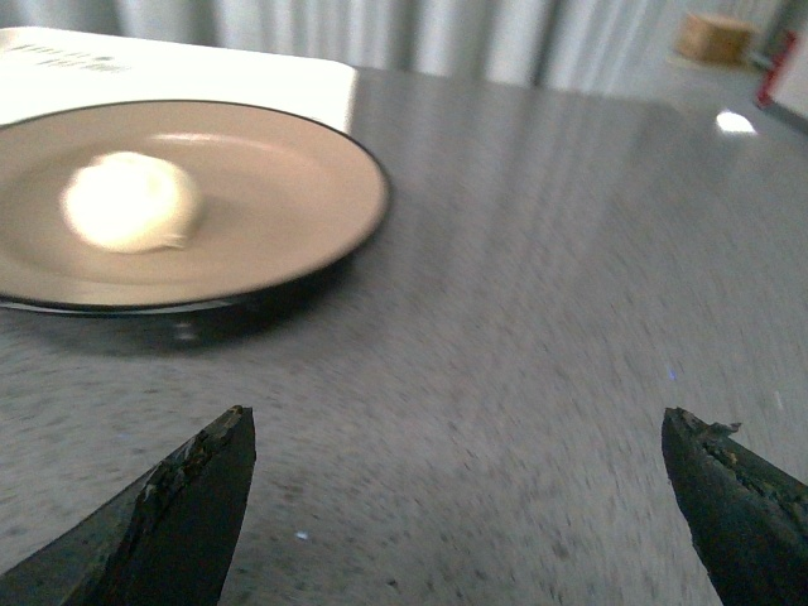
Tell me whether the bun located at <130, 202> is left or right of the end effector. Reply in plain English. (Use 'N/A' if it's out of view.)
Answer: Easy: left.
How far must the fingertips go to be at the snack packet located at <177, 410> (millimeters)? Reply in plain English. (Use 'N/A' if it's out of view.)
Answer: N/A
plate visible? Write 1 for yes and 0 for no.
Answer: 1
